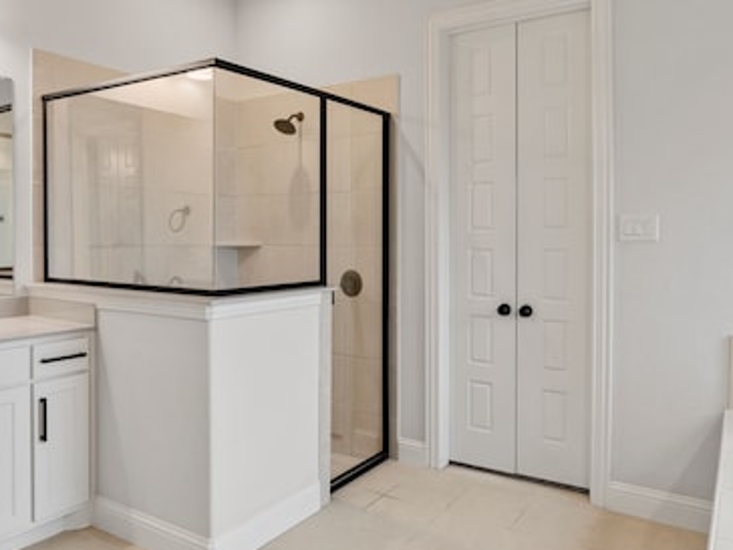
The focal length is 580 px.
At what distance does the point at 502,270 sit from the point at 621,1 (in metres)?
1.41

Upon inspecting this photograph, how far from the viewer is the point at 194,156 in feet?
8.28

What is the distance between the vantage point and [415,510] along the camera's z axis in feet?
9.09

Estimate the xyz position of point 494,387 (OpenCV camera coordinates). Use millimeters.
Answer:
(695, 597, 3122)

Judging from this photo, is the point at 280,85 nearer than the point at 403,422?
Yes

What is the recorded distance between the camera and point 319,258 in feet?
9.55

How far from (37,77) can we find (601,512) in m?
3.38

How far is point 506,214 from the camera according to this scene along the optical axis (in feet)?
9.86

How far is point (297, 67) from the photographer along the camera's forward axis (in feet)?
11.8

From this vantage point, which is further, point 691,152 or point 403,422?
point 403,422

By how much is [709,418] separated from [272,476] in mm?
1883

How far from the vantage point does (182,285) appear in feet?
8.01

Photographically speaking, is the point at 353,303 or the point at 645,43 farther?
the point at 353,303

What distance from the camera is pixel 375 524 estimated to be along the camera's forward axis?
2655 millimetres

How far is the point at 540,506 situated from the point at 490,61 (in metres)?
2.24

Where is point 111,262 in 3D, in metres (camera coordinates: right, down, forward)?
(-1.17, -0.06, 2.77)

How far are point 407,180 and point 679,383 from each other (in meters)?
1.68

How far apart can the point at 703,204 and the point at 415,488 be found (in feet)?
6.28

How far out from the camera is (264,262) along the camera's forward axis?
2.70m

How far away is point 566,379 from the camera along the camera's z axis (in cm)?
290

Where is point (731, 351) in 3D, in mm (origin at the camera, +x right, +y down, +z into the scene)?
(1531, 316, 2364)
